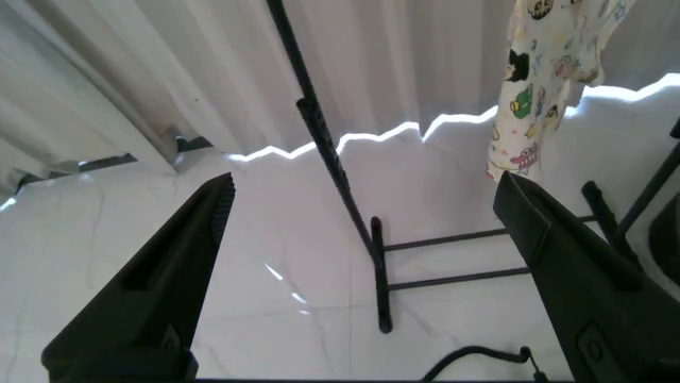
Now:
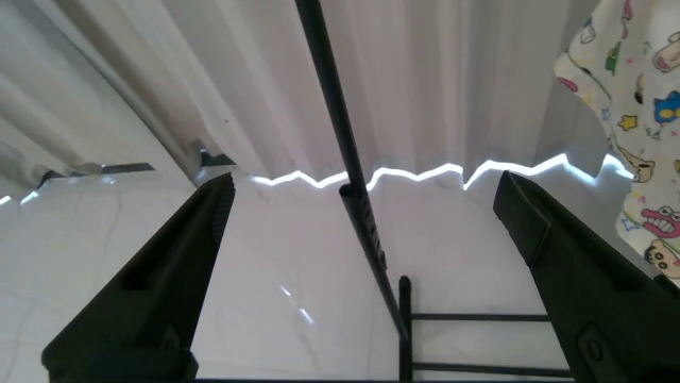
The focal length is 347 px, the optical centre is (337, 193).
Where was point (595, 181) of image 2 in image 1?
hidden
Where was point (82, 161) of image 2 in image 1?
[58, 159]
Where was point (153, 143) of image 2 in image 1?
[131, 131]
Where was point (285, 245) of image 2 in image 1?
[265, 211]
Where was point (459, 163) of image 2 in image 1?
[415, 120]
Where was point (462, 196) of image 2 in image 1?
[422, 146]
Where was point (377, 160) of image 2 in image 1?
[342, 126]
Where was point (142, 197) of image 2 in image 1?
[125, 188]
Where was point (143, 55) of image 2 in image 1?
[114, 46]
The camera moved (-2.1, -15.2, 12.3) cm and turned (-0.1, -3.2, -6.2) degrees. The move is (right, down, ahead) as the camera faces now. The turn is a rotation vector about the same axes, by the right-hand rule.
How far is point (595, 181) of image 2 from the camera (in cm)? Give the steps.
In image 1: hidden, so can't triangulate
Depth by eye ≈ 114.5 cm
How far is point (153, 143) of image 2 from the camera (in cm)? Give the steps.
In image 1: (131, 131)
Lens distortion: small
With the camera's turn undone = (131, 131) rotated by (0.1, 3.2, 6.2) degrees = (164, 112)
Disparity in y = 112 - 143 = -31 px
Pixels from centre = 112 - 193 = -81 px
Depth = (focal length * move down - pixels from centre * move ahead) / disparity = (347 * (-15.2) - (-81) * 12.3) / (-31) = (-5274.4 - (-996.3)) / (-31) = -4278.1 / (-31) = 138.0 cm
